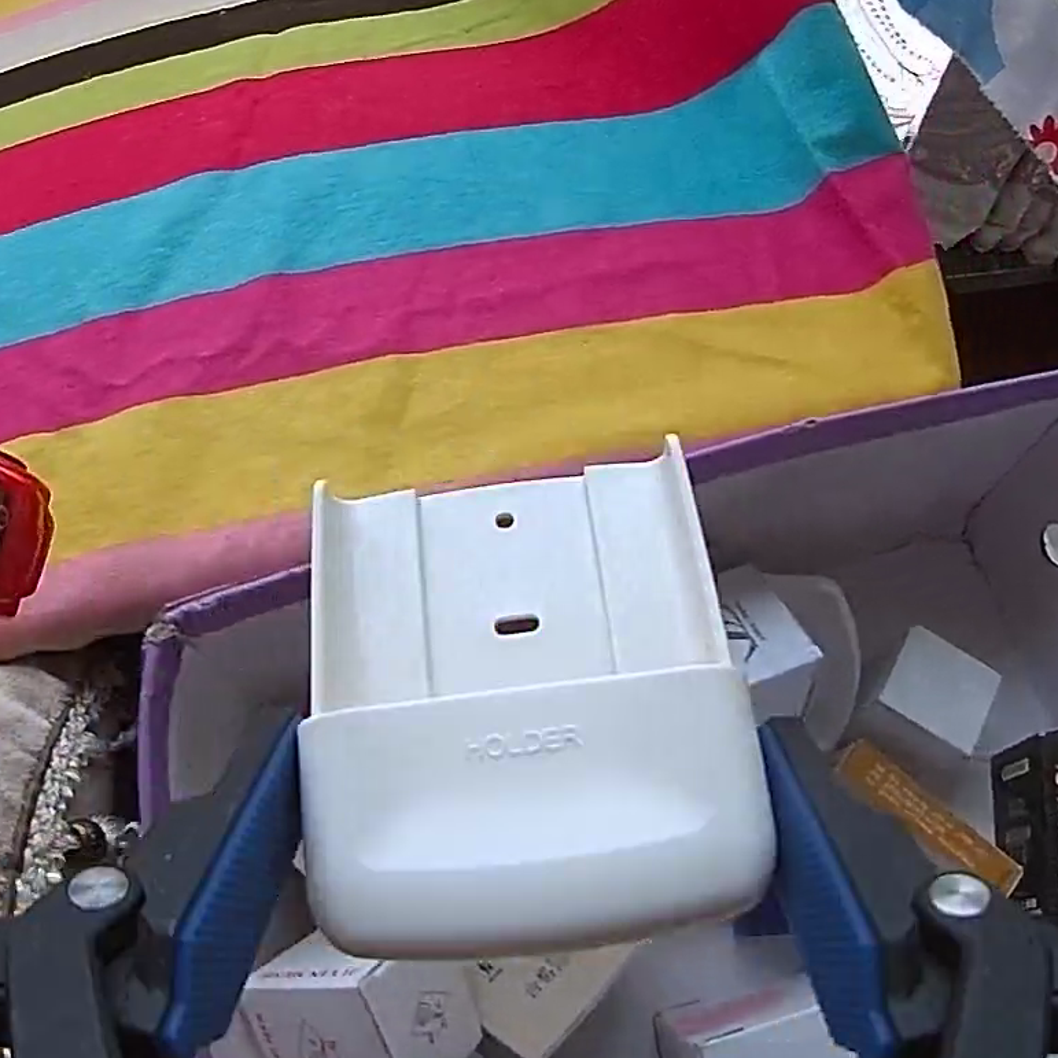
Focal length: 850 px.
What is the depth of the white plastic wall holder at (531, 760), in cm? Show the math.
Real size ≈ 5.9 cm
Edges: (301, 735), (740, 677)
Size in pixels = √((740 - 301)² + (735 - 677)²) = 443 px
Distance = focal length × real size / size in pixels = 850 × 5.9 / 443 = 11.3 cm
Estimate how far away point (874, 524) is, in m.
0.30
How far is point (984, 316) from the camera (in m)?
1.03
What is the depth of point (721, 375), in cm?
24.1
